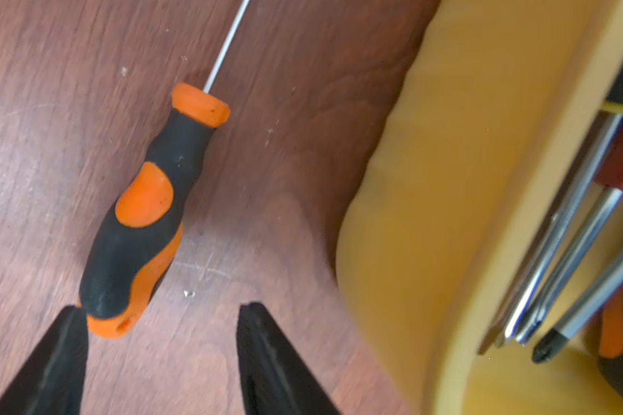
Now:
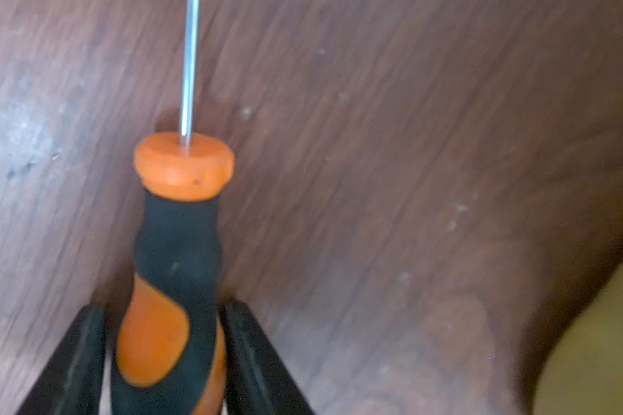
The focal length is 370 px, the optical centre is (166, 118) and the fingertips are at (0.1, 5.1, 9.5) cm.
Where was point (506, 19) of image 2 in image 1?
[274, 7]
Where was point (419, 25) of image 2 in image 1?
[223, 12]
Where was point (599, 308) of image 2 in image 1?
[361, 194]
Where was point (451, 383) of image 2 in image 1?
[288, 264]
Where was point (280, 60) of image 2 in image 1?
[142, 36]
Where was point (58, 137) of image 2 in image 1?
out of view
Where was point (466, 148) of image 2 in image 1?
[265, 89]
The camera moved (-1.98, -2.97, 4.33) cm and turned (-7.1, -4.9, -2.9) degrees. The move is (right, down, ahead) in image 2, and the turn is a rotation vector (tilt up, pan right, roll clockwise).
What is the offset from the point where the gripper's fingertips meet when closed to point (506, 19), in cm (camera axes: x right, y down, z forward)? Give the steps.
Match in image 1: (274, 7)
Lens distortion: small
With the camera's turn undone = (274, 7) rotated by (7.1, 4.9, 2.9) degrees = (323, -43)
Parallax in x = 323 - 506 = -183 px
Pixels from centre = 323 - 166 = 157 px
Depth = (focal length * move right - pixels from centre * move ahead) / parallax = (370 * (-1.98) - 157 * 4.33) / (-183) = (-732.6 - 679.81) / (-183) = -1412.41 / (-183) = 7.7 cm
Right of the camera: about 7.1 cm
Down from the camera: about -1.9 cm
From the fingertips = (right, down, depth) - fingertips = (7.1, -1.9, 7.7) - (0.1, 5.1, 9.5) = (7.0, -7.0, -1.8) cm
Between the fingers? no
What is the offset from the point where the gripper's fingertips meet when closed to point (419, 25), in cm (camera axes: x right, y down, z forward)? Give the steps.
Match in image 1: (223, 12)
Lens distortion: small
With the camera's turn undone = (223, 12) rotated by (7.1, 4.9, 2.9) degrees = (266, -38)
Parallax in x = 266 - 419 = -153 px
Pixels from centre = 266 - 166 = 100 px
Depth = (focal length * move right - pixels from centre * move ahead) / parallax = (370 * (-1.98) - 100 * 4.33) / (-153) = (-732.6 - 433) / (-153) = -1165.6 / (-153) = 7.6 cm
Right of the camera = (x - centre x) * depth / focal length = (419 - 166) * 7.6 / 370 = 5.2 cm
Down from the camera = (y - centre y) * depth / focal length = (25 - 118) * 7.6 / 370 = -1.9 cm
From the fingertips = (right, down, depth) - fingertips = (5.2, -1.9, 7.6) - (0.1, 5.1, 9.5) = (5.1, -7.0, -1.9) cm
Between the fingers? no
